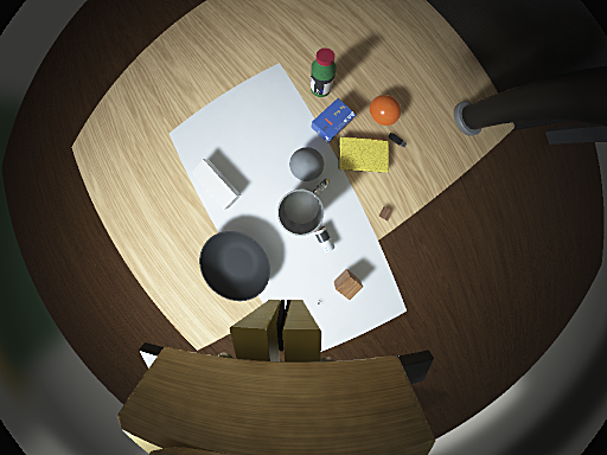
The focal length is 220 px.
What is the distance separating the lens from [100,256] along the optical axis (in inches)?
58.31

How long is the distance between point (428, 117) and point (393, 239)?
108.3 centimetres

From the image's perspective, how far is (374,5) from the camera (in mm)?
358

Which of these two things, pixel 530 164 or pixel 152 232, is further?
pixel 530 164

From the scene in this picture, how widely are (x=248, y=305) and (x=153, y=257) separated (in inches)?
11.28

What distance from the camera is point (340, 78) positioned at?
41.1cm

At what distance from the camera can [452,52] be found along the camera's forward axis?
377 millimetres

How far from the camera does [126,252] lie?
0.499m

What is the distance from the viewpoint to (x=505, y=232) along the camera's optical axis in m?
1.380

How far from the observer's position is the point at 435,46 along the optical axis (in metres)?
0.377

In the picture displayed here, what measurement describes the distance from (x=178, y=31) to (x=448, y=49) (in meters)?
0.742

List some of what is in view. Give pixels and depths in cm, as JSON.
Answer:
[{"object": "mug", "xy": [301, 210], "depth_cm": 46.5}, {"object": "bowl", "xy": [235, 266], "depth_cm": 49.2}, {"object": "ball", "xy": [306, 164], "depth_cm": 38.6}, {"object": "box", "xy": [332, 120], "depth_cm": 38.8}, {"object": "battery", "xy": [324, 239], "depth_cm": 45.4}, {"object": "block", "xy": [347, 284], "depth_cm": 45.5}]

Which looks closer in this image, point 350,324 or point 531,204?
point 350,324

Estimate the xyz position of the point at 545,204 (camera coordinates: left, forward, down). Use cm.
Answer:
(-250.7, 131.2, -23.9)

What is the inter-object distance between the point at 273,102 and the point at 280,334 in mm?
462

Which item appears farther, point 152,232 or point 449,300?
point 449,300

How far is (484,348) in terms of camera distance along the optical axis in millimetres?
1632

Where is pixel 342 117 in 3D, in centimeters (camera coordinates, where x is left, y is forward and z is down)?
(-7.3, 38.7, -20.9)
